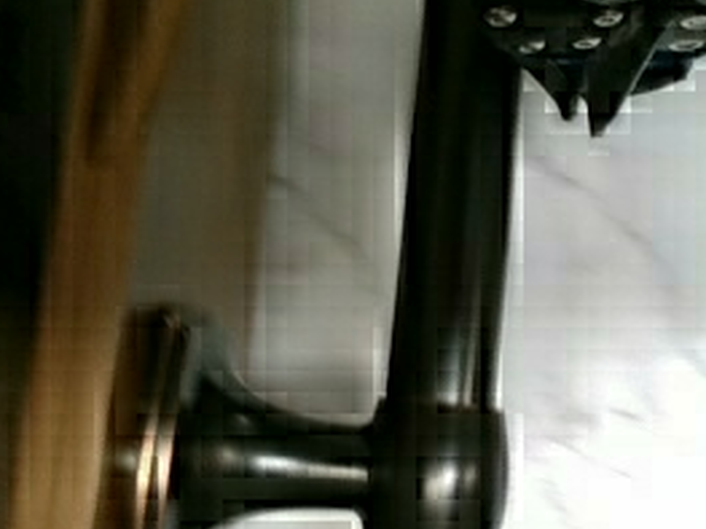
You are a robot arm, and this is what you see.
In the real scene, the surface at (688, 425) and the surface at (575, 248) are separated by 58 millimeters, point to point.
As the crow flies, the surface at (310, 226) to the surface at (540, 259) is 67 millimeters.
The 3D distance between the surface at (331, 205) and the surface at (318, 291) comes to 25 millimeters.
Seen from the camera, the surface at (540, 259) lies at a depth of 233 millimeters.
Along the camera's viewing axis, the surface at (310, 226) is 239 millimeters out.
